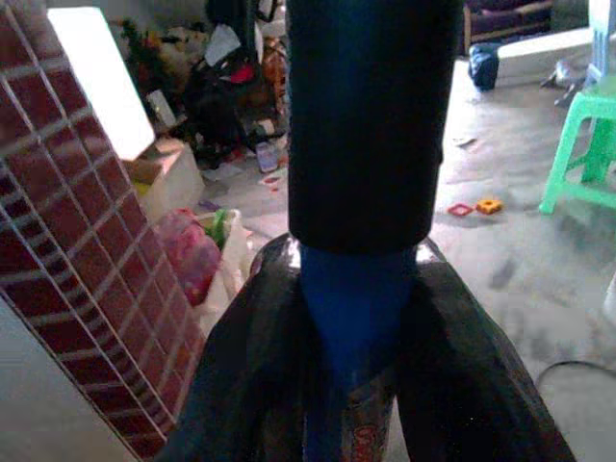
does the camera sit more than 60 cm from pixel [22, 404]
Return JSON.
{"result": false}
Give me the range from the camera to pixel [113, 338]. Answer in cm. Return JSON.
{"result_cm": 38.7}
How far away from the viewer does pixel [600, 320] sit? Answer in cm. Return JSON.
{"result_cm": 100.4}
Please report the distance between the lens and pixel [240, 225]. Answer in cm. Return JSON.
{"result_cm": 104.4}
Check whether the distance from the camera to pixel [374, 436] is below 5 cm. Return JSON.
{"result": false}
